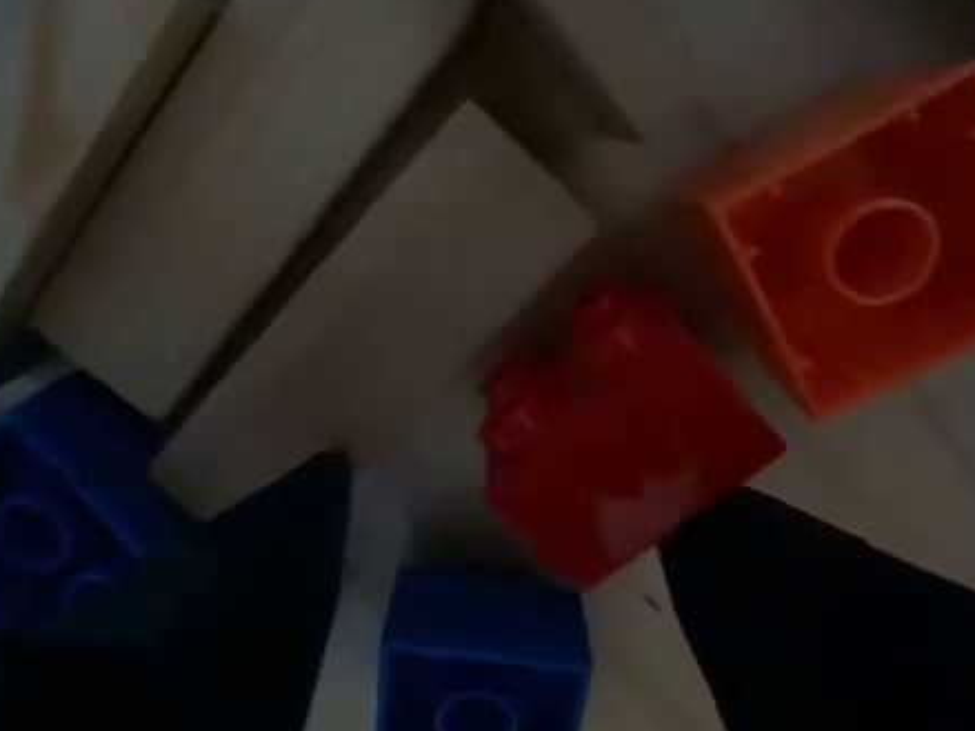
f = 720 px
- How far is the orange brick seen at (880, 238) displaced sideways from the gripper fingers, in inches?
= right: 1.7
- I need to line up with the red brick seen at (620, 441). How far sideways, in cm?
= right: 1.2
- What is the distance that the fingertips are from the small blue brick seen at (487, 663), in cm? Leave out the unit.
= 2.7
